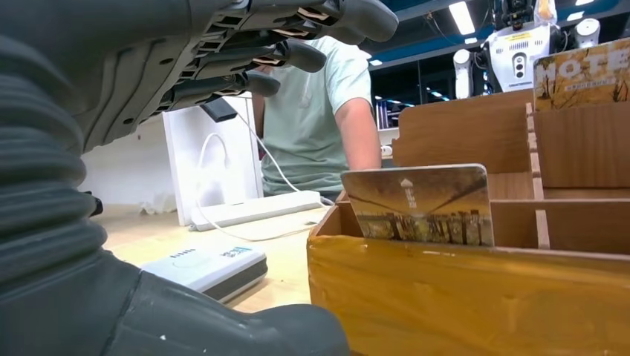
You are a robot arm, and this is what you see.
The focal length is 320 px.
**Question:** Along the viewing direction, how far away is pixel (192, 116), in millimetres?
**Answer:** 566 mm

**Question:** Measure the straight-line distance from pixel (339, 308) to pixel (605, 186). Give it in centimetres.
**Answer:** 18.0 cm

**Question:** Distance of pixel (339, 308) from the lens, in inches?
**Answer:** 6.2 in

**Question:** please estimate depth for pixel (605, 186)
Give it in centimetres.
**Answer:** 19.4 cm

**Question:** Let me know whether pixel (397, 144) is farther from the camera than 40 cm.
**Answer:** no

